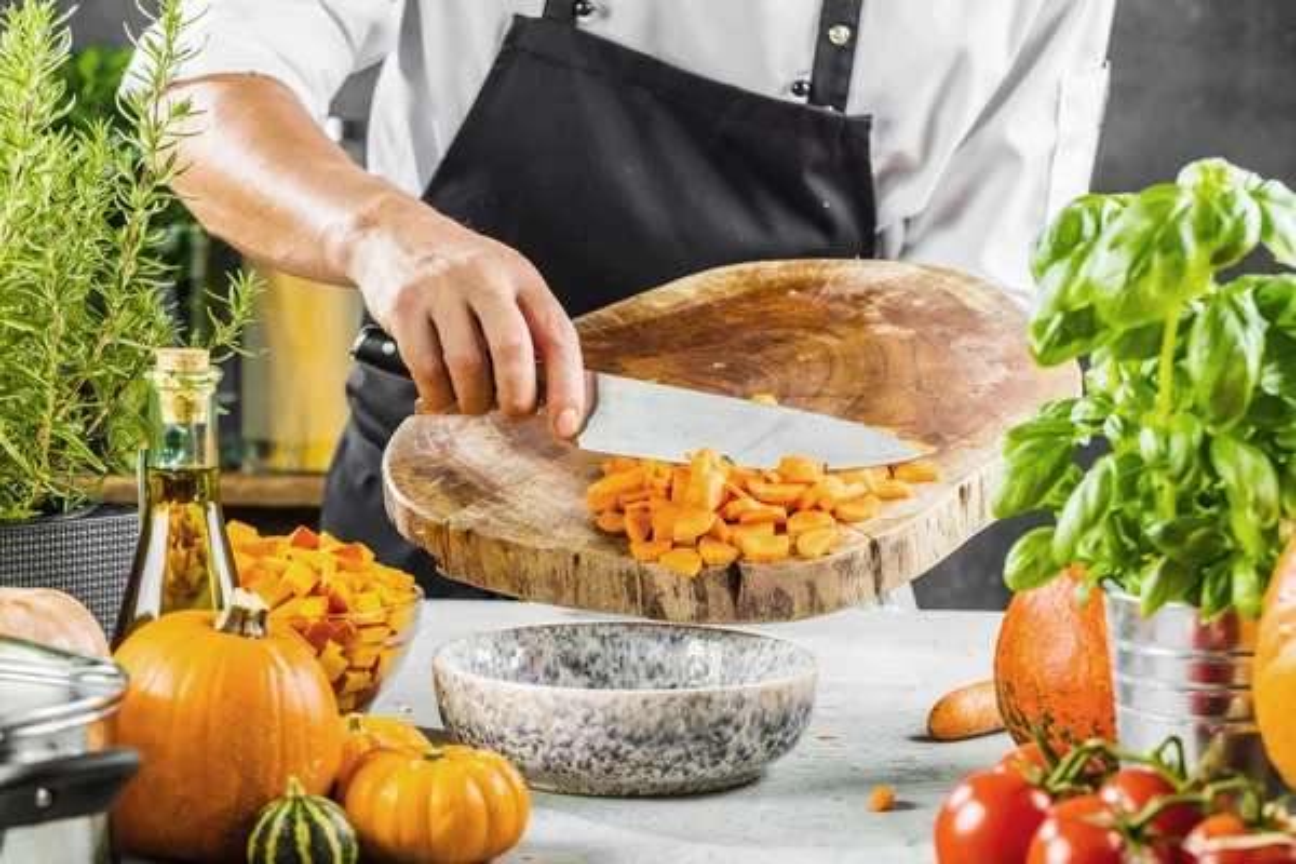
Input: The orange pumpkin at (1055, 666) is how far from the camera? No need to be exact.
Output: 1.3 metres.
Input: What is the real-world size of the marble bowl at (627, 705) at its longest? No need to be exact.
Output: 0.2 metres.
